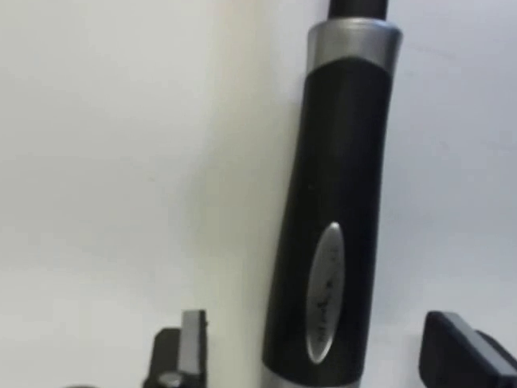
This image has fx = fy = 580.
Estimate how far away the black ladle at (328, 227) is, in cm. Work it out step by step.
Real span ≈ 2.7 cm
Edges: (282, 222), (377, 233)
Span in pixels = √((377 - 282)² + (233 - 222)²) = 96 px
Depth = focal length · real span / span in pixels = 580 · 2.7 / 96 = 16.3 cm
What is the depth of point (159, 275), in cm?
19.3
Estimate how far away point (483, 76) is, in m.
0.184
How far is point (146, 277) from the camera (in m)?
0.193
